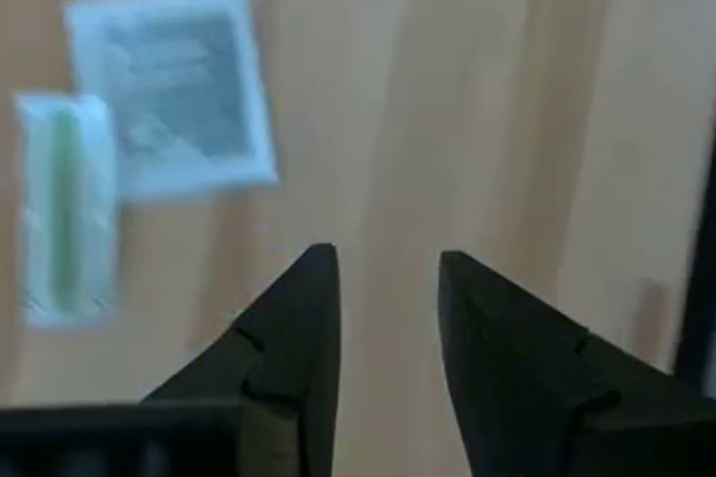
claw alignment to the grey-centred packet located at column 175, row 93	Left: 5.6 cm, up: 1.1 cm.
the grey-centred packet located at column 175, row 93 ahead of fingertips along the gripper's axis	8.2 cm.
